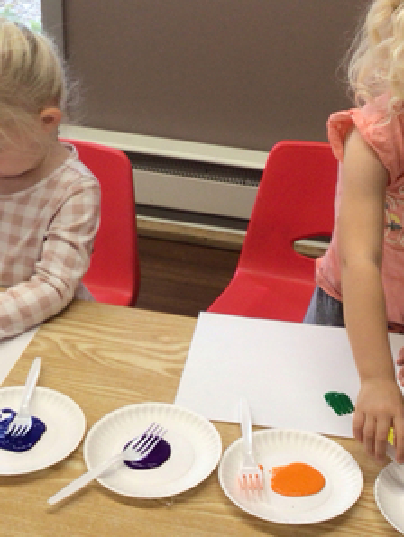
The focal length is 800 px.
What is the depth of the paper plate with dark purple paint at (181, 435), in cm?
88.0
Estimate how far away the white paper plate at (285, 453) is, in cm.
85.3
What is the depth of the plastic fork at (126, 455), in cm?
86.5
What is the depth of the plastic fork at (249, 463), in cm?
85.0
